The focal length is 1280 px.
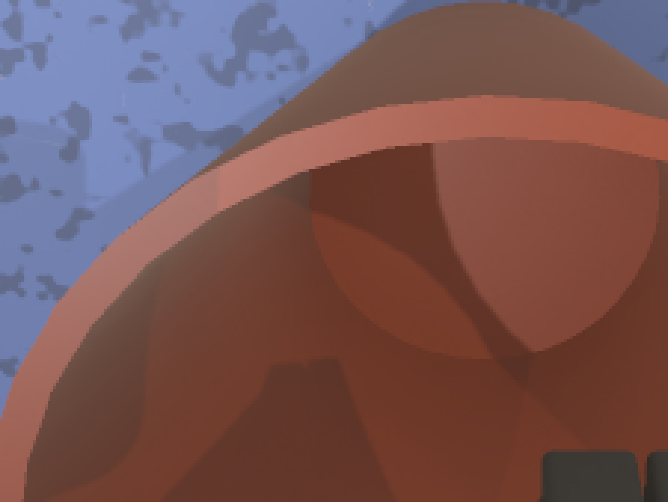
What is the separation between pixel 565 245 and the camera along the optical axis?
0.648 feet

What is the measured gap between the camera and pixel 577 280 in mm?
200

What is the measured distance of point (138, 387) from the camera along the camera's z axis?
5.23 inches

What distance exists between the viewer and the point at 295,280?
18.9 cm
